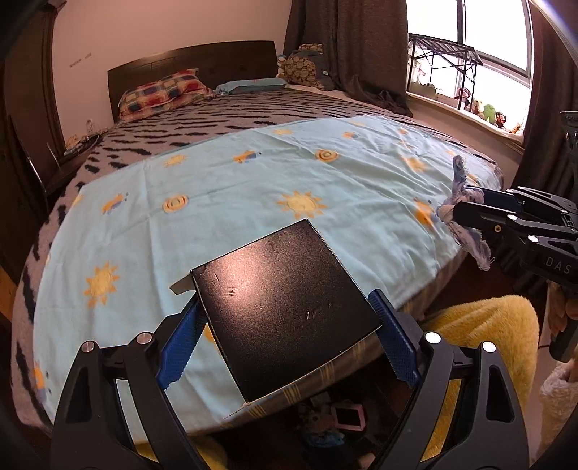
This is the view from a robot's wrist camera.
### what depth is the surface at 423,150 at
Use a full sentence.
The camera sees the surface at 423,150 at a depth of 49.5 centimetres.

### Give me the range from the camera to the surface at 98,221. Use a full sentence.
The distance between the lens and the surface at 98,221 is 28.1 centimetres.

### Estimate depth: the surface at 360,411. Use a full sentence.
The depth of the surface at 360,411 is 42.1 centimetres.

